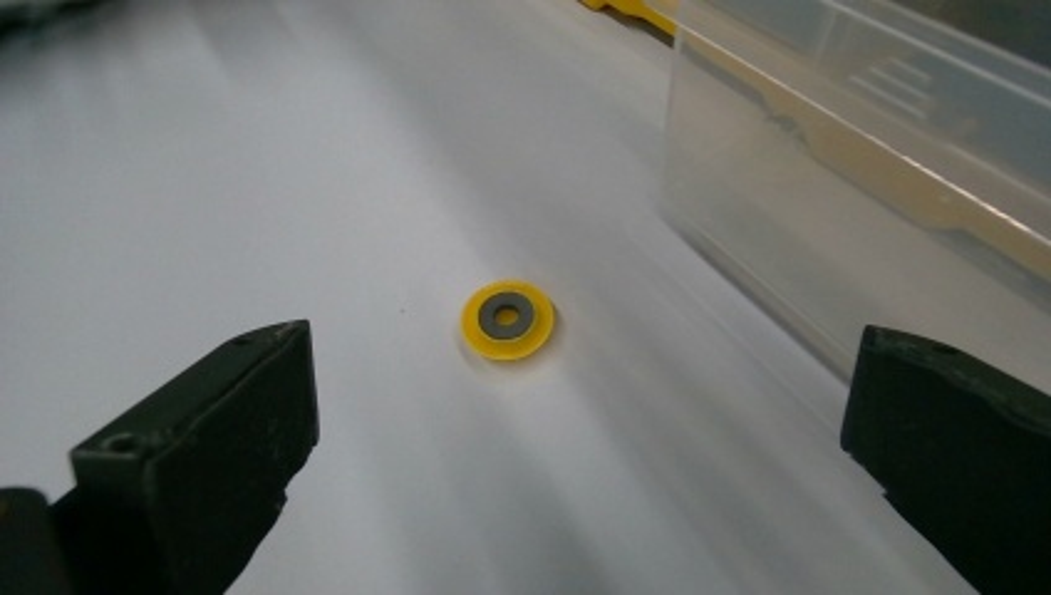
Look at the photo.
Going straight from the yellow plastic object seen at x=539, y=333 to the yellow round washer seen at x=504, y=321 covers 0.013 m.
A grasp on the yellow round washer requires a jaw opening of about 0.029 m.
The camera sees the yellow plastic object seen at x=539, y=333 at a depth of 0.166 m.
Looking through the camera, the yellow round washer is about 0.171 m away.
